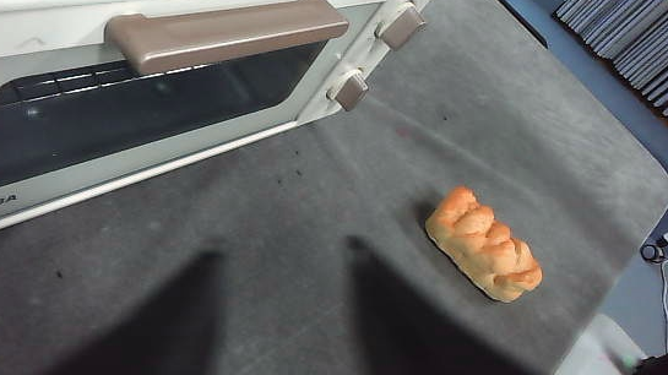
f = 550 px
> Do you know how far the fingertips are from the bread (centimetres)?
40.7 centimetres.
